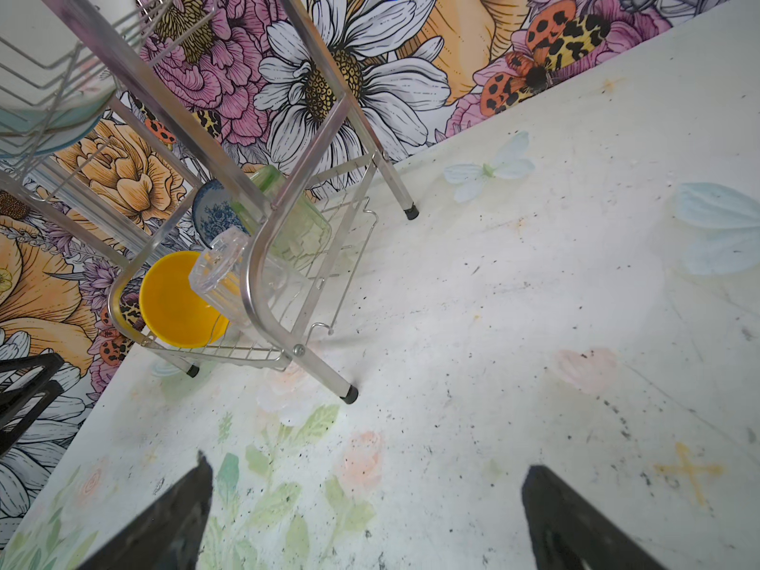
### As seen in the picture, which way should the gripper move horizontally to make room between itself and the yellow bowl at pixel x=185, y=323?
Right.

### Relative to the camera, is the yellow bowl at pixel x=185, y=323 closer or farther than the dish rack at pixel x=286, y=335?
Farther.

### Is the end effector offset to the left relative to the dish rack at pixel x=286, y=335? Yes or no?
No.

